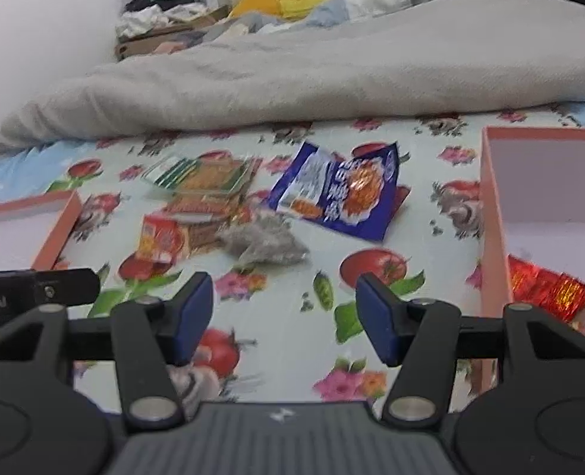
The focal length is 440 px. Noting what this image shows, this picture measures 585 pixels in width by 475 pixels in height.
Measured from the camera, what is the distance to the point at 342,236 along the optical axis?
19.42 inches

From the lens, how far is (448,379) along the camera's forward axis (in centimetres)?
6.7

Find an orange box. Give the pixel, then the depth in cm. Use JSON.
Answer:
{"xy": [490, 189], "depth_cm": 33.4}

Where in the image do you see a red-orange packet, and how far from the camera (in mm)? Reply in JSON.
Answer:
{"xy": [182, 233], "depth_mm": 540}

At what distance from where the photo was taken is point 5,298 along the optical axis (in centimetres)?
14.9

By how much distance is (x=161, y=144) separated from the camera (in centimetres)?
77.9

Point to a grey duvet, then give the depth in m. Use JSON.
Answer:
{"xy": [366, 69], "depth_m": 0.701}

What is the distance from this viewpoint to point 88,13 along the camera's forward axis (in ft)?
5.157

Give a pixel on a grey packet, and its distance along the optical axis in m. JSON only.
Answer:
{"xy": [264, 246], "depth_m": 0.456}

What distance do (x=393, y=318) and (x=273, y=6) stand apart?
5.918ft

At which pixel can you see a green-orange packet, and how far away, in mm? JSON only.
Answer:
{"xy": [203, 173], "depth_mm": 626}

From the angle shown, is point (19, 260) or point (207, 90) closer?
point (19, 260)

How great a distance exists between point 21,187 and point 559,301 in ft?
2.755

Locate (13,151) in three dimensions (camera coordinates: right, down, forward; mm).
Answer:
(-654, -181, 869)

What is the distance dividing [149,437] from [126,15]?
215.0cm

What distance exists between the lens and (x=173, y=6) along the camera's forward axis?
1.865 m

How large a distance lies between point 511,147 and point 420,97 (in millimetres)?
310

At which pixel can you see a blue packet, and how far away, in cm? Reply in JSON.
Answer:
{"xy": [340, 189], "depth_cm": 51.6}

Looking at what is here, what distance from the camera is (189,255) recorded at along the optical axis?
503 millimetres

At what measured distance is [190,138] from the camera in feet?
2.549

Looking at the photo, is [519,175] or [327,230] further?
[327,230]

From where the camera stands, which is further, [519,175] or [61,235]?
[61,235]

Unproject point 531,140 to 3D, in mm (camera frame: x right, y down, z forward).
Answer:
(248, -93, 399)
